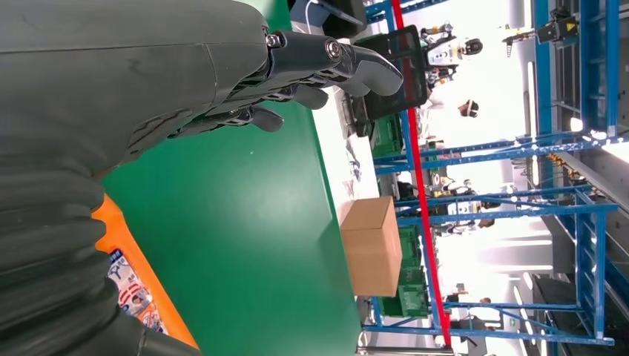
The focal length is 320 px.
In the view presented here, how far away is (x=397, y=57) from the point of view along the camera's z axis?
191.3 centimetres

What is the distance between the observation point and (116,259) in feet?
0.754
